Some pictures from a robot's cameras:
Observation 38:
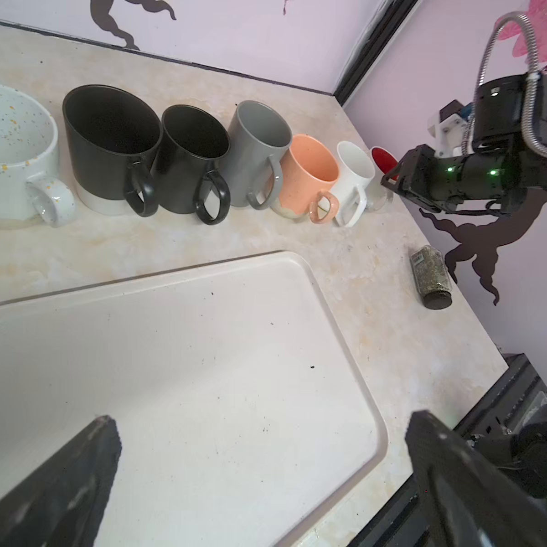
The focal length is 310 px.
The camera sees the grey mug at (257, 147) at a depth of 371 millimeters.
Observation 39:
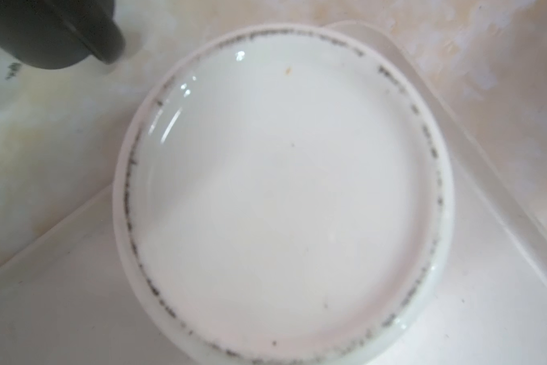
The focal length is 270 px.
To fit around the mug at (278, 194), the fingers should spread 76 millimeters.
